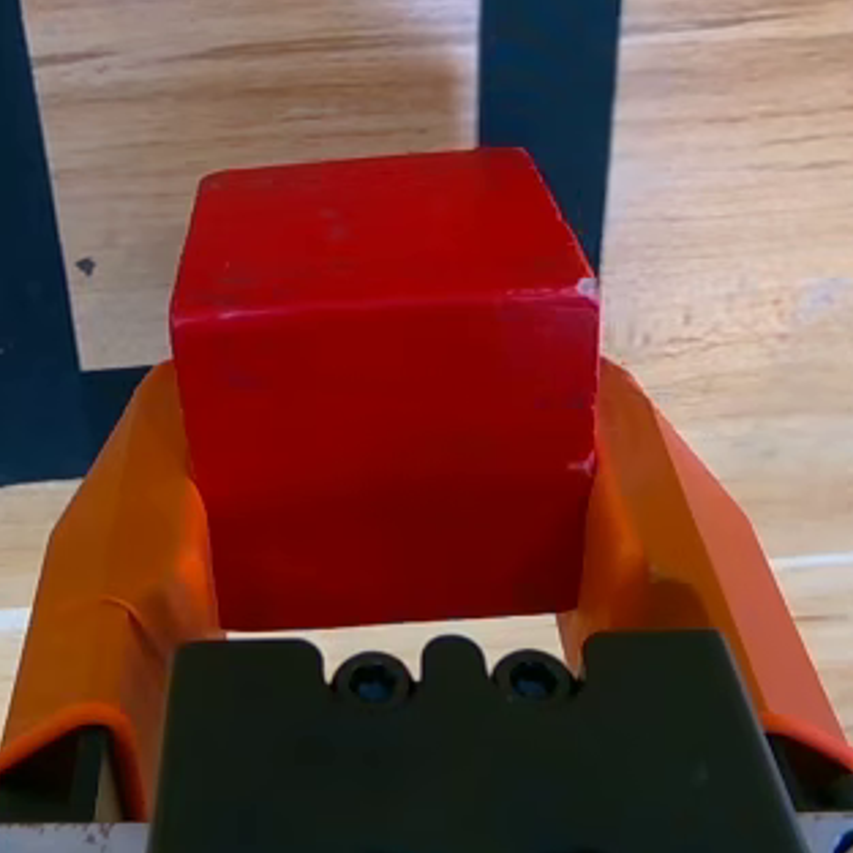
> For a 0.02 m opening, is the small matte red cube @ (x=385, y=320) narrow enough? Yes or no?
No.
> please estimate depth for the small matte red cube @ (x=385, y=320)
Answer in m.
About 0.098 m from the camera.
